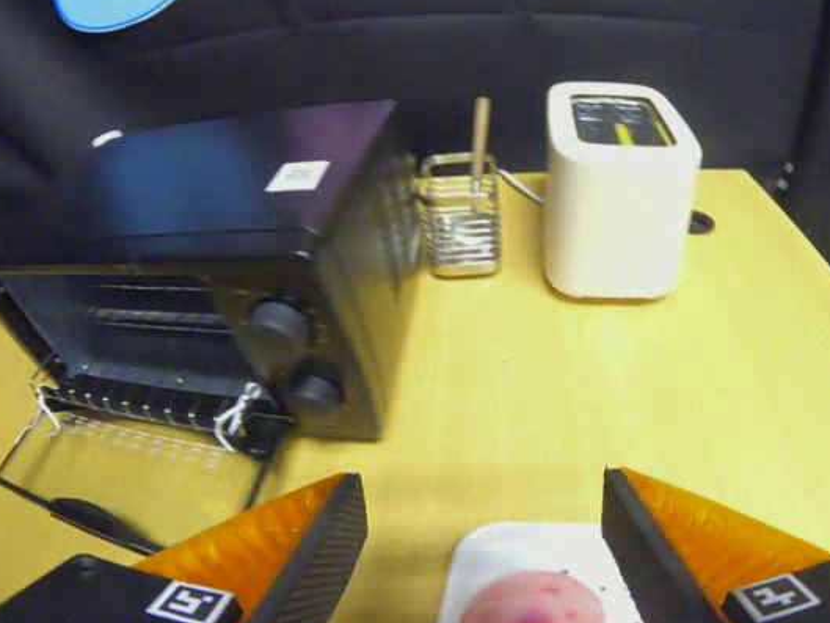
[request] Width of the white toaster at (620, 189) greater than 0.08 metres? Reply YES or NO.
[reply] YES
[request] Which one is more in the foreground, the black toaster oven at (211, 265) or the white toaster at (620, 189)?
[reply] black toaster oven
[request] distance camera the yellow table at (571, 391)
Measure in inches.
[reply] 15.4
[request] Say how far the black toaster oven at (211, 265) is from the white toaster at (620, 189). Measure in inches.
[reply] 11.9
